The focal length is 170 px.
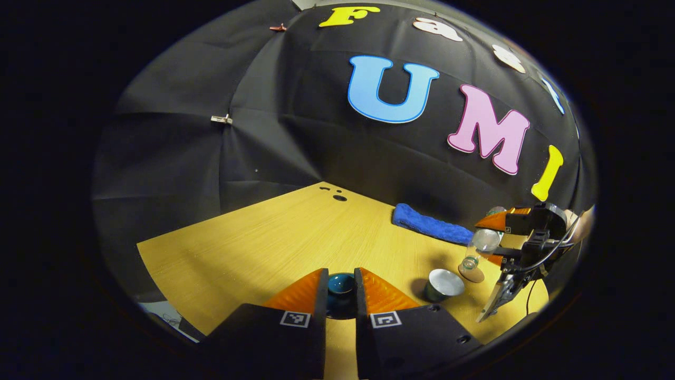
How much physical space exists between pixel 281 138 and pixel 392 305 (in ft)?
2.504

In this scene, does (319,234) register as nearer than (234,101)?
Yes

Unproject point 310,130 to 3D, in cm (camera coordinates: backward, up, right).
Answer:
(-68.1, 30.6, -12.0)

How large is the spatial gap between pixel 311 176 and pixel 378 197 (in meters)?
0.329

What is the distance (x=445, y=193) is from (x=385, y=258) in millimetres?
430

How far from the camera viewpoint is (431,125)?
494 millimetres

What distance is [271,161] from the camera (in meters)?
0.707

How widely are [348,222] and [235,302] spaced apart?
368 mm

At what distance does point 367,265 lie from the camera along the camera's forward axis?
29.0cm

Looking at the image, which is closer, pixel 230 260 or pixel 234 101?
pixel 230 260

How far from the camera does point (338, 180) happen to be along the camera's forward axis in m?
0.747

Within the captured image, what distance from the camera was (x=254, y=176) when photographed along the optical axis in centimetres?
69.3

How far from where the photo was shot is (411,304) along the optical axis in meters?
0.071

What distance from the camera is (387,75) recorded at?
464 millimetres

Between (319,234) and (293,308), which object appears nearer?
(293,308)

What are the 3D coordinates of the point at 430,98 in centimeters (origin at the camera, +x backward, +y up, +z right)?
(-45.2, 38.6, 33.7)

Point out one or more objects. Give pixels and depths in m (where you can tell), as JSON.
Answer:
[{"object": "folded blue towel", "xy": [430, 225], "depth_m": 0.538}, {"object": "wooden table", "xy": [274, 237], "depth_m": 0.304}, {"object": "open teacup", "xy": [443, 283], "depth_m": 0.206}, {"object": "dark teal teacup lid", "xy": [340, 285], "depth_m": 0.109}, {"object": "round brown coaster", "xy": [471, 275]}, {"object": "clear water bottle", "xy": [477, 245]}]

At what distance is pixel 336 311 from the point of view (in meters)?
0.088
